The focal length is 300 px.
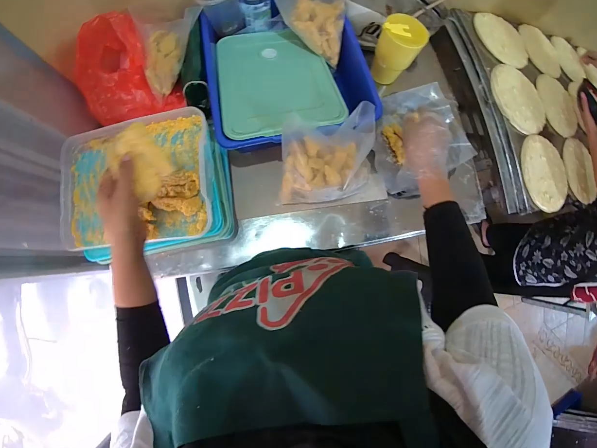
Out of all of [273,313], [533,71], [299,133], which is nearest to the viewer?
[273,313]

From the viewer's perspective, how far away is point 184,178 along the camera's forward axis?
0.44 metres

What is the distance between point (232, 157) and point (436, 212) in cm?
41.3

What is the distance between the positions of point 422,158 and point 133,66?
590mm

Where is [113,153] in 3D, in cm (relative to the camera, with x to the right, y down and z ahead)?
(-24.5, -9.5, 33.3)

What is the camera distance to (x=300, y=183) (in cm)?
53.8

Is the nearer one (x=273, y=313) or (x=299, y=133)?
(x=273, y=313)

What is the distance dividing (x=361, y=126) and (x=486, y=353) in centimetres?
37.2

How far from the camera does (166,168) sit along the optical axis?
343mm

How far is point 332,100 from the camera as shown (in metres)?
0.51

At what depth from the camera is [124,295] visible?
1.013ft

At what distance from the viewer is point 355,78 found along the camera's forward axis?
0.53 metres

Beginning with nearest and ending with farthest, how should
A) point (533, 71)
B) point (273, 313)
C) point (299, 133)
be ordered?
point (273, 313) → point (299, 133) → point (533, 71)

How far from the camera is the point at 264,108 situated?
516 millimetres

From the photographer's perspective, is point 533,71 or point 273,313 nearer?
point 273,313

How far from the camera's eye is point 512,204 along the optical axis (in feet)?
1.94

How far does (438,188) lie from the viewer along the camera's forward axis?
0.42m

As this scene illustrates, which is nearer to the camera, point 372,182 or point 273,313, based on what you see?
point 273,313

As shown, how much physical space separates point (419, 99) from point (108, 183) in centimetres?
61.7

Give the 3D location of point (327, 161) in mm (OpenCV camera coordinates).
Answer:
(52, -114, 532)

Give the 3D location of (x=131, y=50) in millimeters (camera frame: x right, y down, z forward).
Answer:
(-333, -348, 451)

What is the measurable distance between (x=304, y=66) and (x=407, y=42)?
0.705 ft

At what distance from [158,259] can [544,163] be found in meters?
0.96
